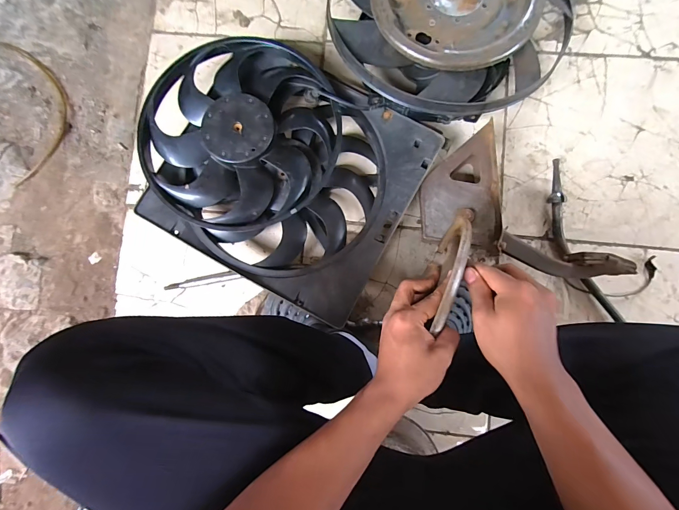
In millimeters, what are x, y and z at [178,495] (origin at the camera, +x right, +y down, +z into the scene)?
(-143, 214, 283)

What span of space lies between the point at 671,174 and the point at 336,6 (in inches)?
30.06

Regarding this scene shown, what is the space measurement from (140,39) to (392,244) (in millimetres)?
691

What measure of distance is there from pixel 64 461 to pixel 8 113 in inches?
30.96

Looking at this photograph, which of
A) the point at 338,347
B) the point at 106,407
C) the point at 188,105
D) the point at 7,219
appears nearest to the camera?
the point at 106,407

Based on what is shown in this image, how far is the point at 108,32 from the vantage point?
65.2cm

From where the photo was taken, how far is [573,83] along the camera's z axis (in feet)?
2.150

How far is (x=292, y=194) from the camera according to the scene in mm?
583

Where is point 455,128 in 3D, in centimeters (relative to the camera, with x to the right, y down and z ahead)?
(24.3, -26.5, 67.0)

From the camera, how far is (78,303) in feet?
2.152

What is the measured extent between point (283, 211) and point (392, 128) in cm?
26.8

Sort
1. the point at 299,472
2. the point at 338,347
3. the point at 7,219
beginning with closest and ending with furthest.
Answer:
the point at 299,472, the point at 338,347, the point at 7,219

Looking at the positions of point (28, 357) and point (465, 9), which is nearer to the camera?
point (28, 357)

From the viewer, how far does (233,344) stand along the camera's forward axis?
373mm

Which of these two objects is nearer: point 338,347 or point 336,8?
point 338,347

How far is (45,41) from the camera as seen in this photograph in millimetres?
647

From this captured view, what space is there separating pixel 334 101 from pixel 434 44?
196 millimetres

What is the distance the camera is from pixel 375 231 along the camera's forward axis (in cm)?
60.7

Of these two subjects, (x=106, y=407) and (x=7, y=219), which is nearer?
(x=106, y=407)

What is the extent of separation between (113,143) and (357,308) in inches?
24.16

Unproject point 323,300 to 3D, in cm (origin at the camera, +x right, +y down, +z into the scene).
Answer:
(-2.9, 8.3, 57.7)

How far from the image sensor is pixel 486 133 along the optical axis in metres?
0.581

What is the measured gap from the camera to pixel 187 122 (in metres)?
0.603
